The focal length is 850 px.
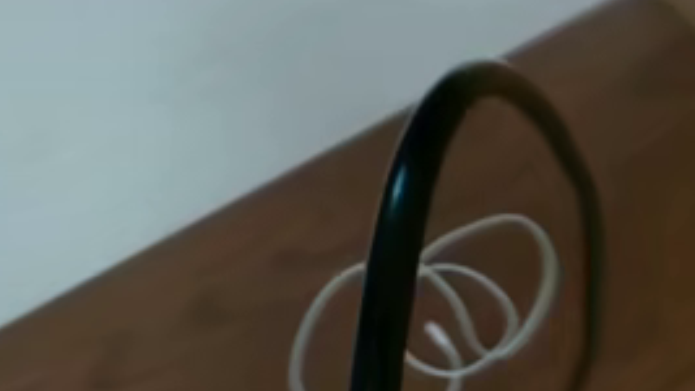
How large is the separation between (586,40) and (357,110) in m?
0.21

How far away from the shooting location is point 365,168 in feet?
2.32

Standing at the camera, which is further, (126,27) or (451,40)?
(451,40)

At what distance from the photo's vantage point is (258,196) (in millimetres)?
715

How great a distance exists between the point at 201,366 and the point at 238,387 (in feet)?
0.12

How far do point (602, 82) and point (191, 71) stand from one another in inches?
13.21

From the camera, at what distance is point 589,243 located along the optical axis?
616mm

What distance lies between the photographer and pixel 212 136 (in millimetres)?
647

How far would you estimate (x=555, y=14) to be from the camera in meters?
0.74

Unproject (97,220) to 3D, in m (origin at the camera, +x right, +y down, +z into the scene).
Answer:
(-0.194, 0.019, 0.651)

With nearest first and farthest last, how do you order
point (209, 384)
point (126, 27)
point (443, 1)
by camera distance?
point (126, 27) < point (209, 384) < point (443, 1)

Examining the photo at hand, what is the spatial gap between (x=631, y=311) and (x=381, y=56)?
0.885 ft

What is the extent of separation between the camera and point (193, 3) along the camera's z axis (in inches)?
22.09

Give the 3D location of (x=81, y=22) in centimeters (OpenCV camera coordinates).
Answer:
(-16.7, -10.8, 53.2)

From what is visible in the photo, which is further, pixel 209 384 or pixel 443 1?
pixel 443 1

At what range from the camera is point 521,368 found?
57.6 centimetres

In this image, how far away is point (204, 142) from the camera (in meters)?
0.65

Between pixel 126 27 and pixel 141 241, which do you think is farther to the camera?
pixel 141 241

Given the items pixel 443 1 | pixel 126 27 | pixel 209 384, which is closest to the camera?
pixel 126 27

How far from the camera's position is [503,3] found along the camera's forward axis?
27.44 inches

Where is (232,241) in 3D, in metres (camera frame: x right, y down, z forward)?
(-0.095, 0.038, 0.694)

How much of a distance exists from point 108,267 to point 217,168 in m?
0.12

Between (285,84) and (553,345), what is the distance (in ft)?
0.90
